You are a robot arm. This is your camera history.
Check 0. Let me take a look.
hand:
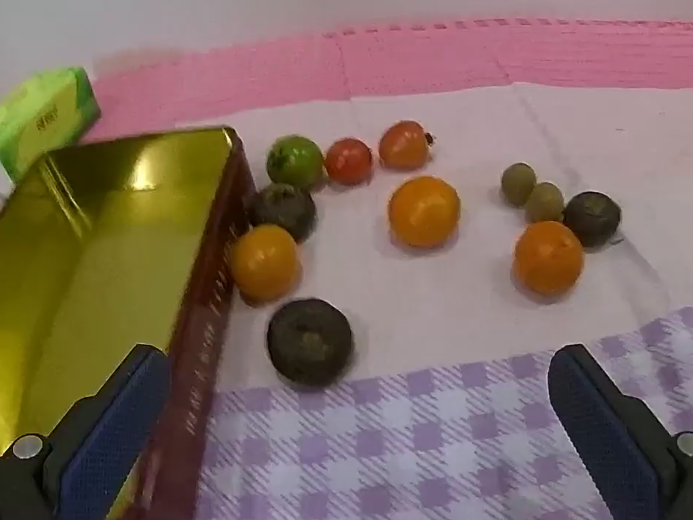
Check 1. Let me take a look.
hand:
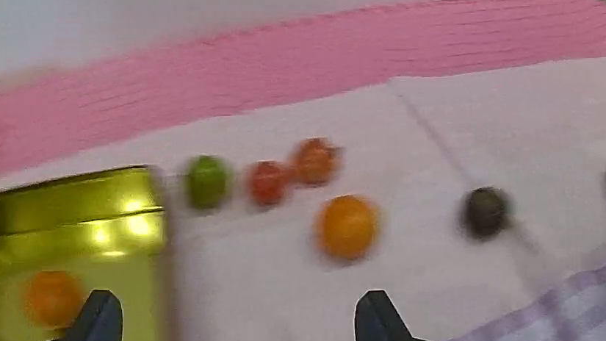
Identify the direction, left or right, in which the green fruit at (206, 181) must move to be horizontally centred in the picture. right
